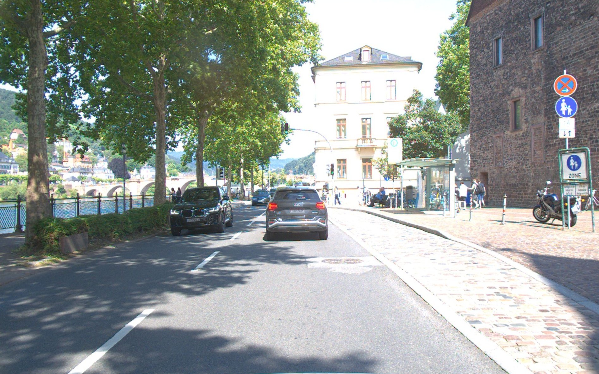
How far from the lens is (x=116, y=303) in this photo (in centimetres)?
709

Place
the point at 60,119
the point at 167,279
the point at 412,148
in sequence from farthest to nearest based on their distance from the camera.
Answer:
1. the point at 412,148
2. the point at 60,119
3. the point at 167,279

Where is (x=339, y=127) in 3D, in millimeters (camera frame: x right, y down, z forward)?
(4322, -6164, 55153)

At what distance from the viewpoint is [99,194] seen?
84.3 ft

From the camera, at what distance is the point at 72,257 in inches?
497

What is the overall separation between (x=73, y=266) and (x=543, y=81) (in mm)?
29853

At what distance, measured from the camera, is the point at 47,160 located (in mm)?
13460

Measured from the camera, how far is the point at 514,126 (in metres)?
35.1

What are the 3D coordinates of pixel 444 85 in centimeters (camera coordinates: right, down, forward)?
(1861, -1248, 6541)

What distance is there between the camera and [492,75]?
37798mm

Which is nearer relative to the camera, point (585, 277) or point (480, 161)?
point (585, 277)

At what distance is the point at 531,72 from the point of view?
32881mm

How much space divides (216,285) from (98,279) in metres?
2.72

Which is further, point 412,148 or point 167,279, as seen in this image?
point 412,148

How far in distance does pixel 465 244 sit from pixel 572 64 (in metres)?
21.8

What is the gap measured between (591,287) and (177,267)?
7240 millimetres

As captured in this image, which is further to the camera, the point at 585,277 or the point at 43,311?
the point at 585,277

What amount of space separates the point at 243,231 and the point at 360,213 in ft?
34.1

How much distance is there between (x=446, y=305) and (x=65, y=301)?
17.6 ft

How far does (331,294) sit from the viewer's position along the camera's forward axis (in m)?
7.18

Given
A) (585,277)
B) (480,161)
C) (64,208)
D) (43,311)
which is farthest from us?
(480,161)

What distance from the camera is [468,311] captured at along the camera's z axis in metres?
6.13

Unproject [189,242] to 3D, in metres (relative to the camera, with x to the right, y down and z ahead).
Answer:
(-3.24, 1.55, 15.04)
